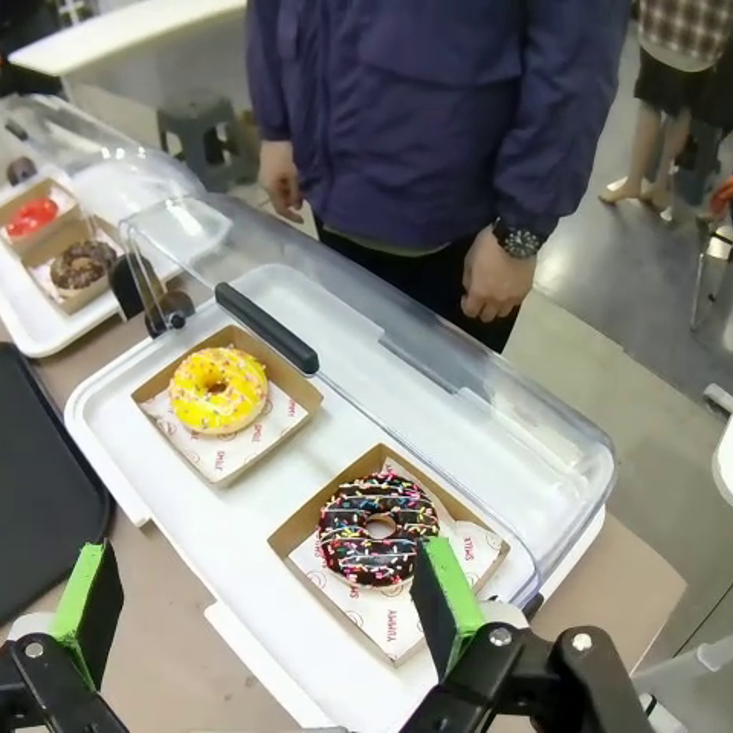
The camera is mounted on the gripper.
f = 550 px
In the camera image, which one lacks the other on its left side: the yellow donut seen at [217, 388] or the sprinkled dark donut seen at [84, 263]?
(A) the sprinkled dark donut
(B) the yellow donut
(A)
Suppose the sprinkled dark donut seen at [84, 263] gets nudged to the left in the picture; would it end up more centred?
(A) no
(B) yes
(A)
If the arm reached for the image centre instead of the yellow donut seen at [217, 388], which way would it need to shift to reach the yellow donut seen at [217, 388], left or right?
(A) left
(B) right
(A)
